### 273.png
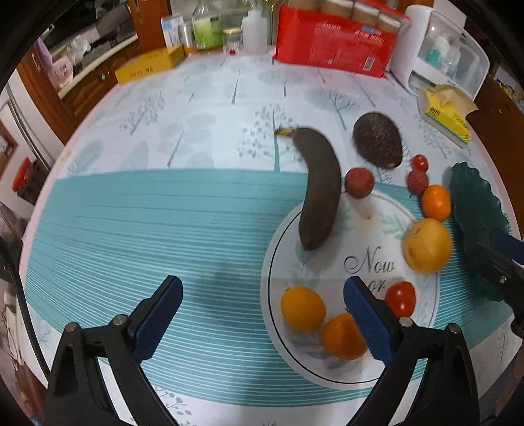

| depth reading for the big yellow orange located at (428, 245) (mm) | 132 |
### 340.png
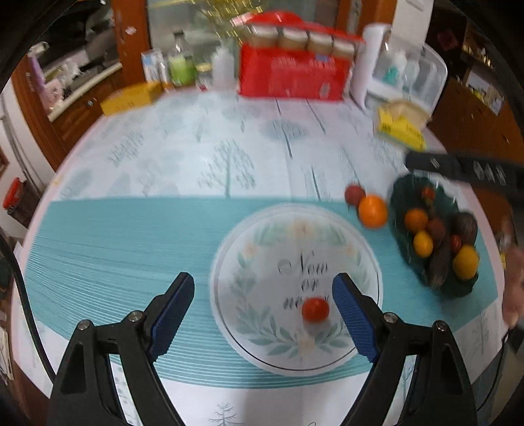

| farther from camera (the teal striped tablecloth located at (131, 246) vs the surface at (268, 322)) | teal striped tablecloth located at (131, 246) |
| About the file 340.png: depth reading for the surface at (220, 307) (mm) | 191 |
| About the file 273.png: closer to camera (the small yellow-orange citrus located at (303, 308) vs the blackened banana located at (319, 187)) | small yellow-orange citrus |
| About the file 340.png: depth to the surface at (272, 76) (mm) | 380 |
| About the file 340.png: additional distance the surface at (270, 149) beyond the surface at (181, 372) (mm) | 175 |
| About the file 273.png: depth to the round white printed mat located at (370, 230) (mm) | 181 |
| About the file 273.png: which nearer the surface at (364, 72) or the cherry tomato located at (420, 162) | cherry tomato located at (420, 162) |
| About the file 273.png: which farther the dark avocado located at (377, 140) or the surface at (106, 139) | surface at (106, 139) |
